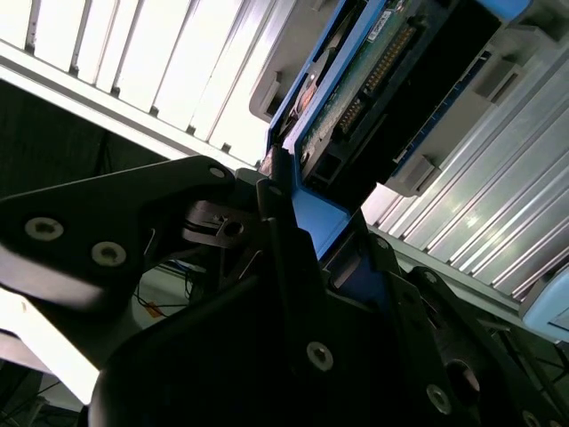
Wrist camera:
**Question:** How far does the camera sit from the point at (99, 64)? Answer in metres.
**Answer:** 0.329 metres

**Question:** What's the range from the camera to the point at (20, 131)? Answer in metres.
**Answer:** 1.185 metres

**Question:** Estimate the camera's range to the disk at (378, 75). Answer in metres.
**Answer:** 0.113 metres

